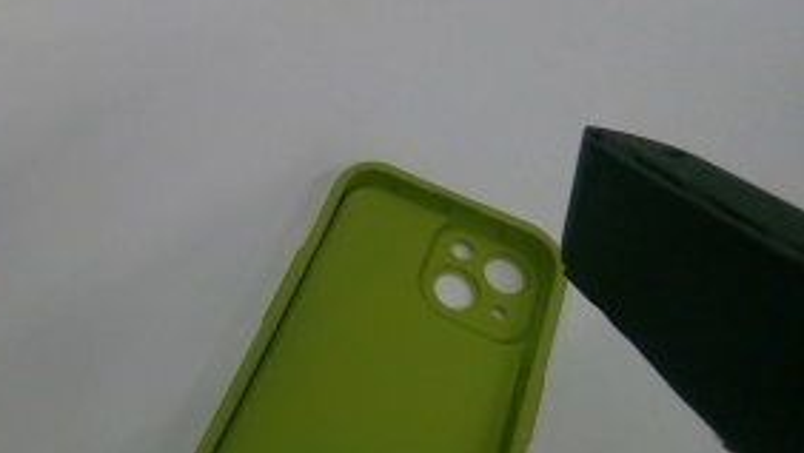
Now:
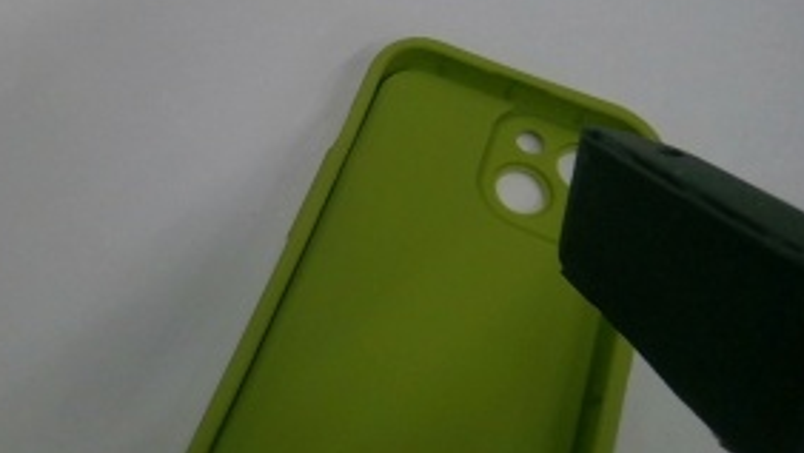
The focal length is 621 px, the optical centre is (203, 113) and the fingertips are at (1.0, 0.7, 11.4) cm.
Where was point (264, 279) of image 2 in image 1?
[242, 354]
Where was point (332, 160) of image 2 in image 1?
[301, 258]
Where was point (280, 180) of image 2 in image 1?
[258, 273]
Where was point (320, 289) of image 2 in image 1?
[288, 364]
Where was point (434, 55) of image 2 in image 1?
[388, 176]
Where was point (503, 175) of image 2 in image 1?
[440, 276]
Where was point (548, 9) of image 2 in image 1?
[482, 142]
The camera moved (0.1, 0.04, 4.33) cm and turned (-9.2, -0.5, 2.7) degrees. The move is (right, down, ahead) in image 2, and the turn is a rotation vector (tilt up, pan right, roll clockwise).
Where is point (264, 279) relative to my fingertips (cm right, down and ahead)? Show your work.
Match in image 1: (242, 354)
Lens distortion: small
Without the rotation = (242, 354) rotated by (9.2, 0.5, -2.7) degrees = (254, 243)
Shift in y = 243 - 279 = -36 px
Pixels from centre = 243 - 113 = 130 px
Depth = (focal length × move down - pixels from centre × move ahead) / shift = (621 × 0.04 - 130 × 4.33) / (-36) = (24.84 - 562.9) / (-36) = -538.06 / (-36) = 14.9 cm
Right of the camera = (x - centre x) × depth / focal length = (264 - 203) × 14.9 / 621 = 1.5 cm
Down from the camera = (y - centre y) × depth / focal length = (279 - 113) × 14.9 / 621 = 4.0 cm
From the fingertips = (right, down, depth) - fingertips = (1.5, 4.0, 14.9) - (1.0, 0.7, 11.4) = (0.5, 3.3, 3.5) cm
Between the fingers? no
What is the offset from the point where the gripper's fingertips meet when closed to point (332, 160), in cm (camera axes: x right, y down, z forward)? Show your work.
Match in image 1: (301, 258)
Lens distortion: small
Without the rotation = (301, 258) rotated by (9.2, 0.5, -2.7) degrees = (308, 151)
Shift in x = 308 - 332 = -24 px
Pixels from centre = 308 - 203 = 105 px
Depth = (focal length × move right - pixels from centre × move ahead) / shift = (621 × 0.1 - 105 × 4.33) / (-24) = (62.1 - 454.65) / (-24) = -392.55 / (-24) = 16.4 cm
Right of the camera = (x - centre x) × depth / focal length = (332 - 203) × 16.4 / 621 = 3.4 cm
Down from the camera = (y - centre y) × depth / focal length = (160 - 113) × 16.4 / 621 = 1.2 cm
From the fingertips = (right, down, depth) - fingertips = (3.4, 1.2, 16.4) - (1.0, 0.7, 11.4) = (2.4, 0.5, 5.0) cm
Between the fingers? no
